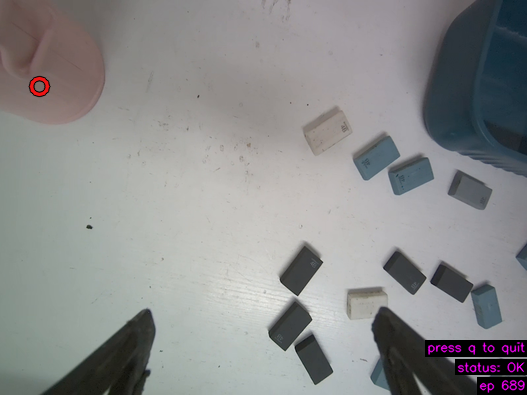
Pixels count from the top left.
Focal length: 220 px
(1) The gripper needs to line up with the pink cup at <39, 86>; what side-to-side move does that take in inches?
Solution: 6 inches to the left, more or less.
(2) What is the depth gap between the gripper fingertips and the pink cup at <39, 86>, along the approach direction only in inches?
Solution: I'd say 4 inches.
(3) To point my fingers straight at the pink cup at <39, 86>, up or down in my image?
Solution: Go up.
